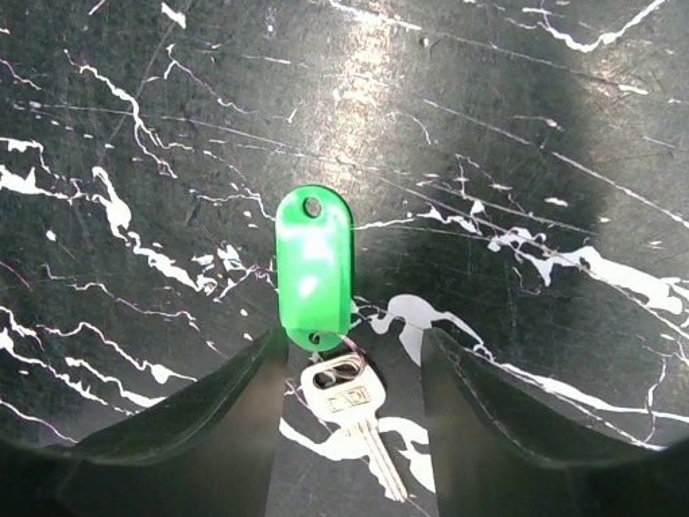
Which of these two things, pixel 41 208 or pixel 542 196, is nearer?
pixel 542 196

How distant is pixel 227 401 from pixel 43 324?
138 millimetres

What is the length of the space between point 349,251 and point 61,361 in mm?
123

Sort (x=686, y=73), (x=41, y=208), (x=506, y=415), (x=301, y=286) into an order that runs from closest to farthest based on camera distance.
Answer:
(x=506, y=415)
(x=686, y=73)
(x=301, y=286)
(x=41, y=208)

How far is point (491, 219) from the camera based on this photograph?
137 mm

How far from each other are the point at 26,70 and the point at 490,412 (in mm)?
170

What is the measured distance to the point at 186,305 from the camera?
17.3 centimetres

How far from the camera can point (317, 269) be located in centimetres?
15.2

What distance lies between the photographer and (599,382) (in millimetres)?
140

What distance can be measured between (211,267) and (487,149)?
0.090m

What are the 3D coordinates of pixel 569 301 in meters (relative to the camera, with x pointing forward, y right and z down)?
(0.136, 0.059, 0.011)

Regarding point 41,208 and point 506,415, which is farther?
point 41,208

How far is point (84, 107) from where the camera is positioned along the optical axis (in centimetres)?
16.4

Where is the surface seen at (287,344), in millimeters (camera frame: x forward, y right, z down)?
(160, -17, 26)

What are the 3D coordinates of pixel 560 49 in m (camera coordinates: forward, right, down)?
(0.122, 0.050, -0.048)

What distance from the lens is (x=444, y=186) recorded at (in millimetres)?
138

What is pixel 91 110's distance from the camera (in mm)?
164

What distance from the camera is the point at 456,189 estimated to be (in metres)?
0.138

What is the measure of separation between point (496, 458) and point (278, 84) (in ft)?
0.368

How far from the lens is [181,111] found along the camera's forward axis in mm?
155

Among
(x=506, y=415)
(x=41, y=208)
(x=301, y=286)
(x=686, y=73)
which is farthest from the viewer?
(x=41, y=208)

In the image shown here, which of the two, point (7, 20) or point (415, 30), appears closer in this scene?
point (415, 30)

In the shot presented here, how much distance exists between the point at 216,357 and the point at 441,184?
0.305 ft
